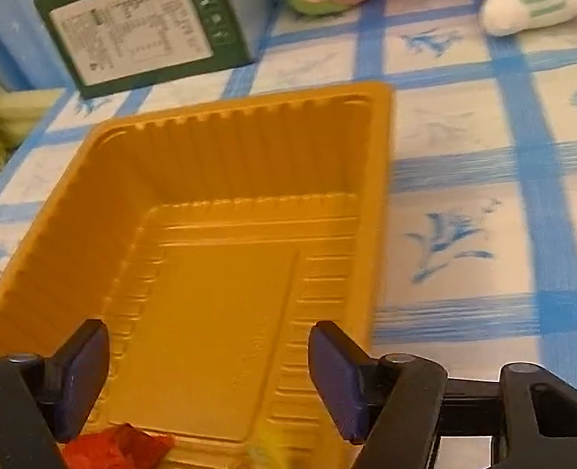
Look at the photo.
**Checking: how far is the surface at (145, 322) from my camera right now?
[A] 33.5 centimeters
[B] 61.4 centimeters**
[A]

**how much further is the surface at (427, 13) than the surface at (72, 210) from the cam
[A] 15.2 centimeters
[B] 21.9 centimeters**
[A]

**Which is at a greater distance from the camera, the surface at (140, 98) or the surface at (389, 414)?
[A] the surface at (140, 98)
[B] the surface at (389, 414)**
[A]

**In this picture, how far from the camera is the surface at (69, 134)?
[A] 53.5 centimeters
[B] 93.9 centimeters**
[A]

